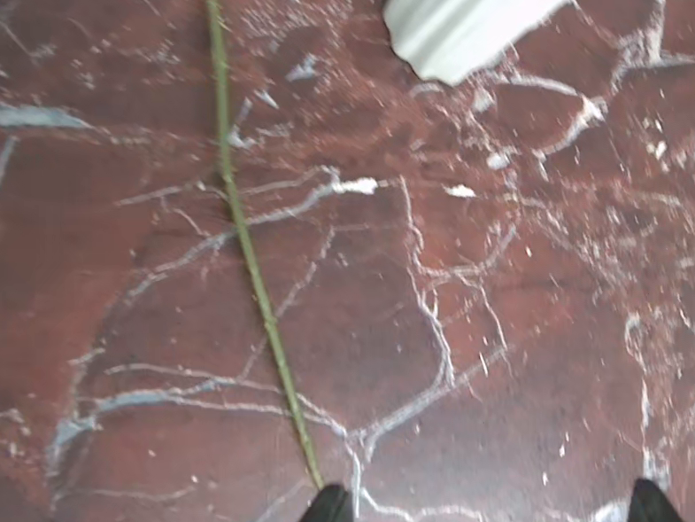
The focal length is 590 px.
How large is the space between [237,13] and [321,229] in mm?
99

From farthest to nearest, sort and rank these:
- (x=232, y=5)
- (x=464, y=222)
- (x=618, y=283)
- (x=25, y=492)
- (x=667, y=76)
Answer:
(x=667, y=76) → (x=618, y=283) → (x=464, y=222) → (x=232, y=5) → (x=25, y=492)

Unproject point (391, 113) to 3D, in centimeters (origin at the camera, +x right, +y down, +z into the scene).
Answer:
(2.3, -6.8, 29.0)

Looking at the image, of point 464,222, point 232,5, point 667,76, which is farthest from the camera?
point 667,76

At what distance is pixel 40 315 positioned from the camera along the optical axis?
25.1 cm

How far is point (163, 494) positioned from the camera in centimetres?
25.6

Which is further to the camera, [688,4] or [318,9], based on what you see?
[688,4]

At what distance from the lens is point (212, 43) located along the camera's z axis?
27.1 centimetres

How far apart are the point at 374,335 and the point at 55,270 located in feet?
0.406

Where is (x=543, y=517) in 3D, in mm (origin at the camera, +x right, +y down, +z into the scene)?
(97, 115, 293)

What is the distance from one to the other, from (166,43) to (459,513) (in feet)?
0.762

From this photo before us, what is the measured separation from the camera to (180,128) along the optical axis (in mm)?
266

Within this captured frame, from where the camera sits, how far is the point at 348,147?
0.930ft

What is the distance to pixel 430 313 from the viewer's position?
0.942 feet

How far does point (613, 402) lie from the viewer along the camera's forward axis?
30.9 centimetres

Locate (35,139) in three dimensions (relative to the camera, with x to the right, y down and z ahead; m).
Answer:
(-0.113, -0.045, 0.254)

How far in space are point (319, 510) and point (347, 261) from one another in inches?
7.34

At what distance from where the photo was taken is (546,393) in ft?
0.983

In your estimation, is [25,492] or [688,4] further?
[688,4]

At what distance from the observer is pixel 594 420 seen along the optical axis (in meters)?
0.305

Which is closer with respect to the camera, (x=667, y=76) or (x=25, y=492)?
(x=25, y=492)

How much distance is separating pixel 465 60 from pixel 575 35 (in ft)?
0.340

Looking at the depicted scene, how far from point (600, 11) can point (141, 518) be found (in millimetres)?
330
